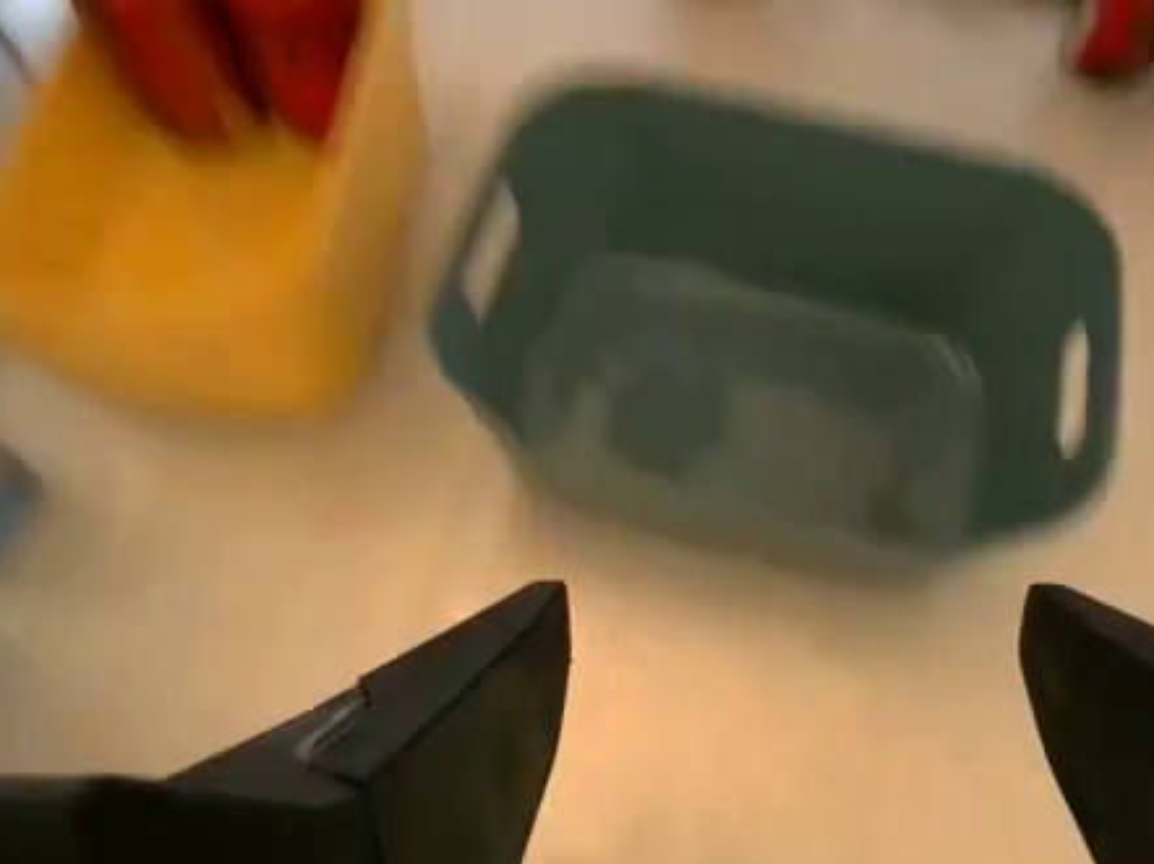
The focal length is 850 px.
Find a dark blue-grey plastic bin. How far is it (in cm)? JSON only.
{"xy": [768, 301], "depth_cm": 47.7}
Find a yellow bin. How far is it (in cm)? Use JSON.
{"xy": [176, 264], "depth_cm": 45.4}
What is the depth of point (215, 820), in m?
0.044
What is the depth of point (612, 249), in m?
0.473
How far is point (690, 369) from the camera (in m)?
0.455
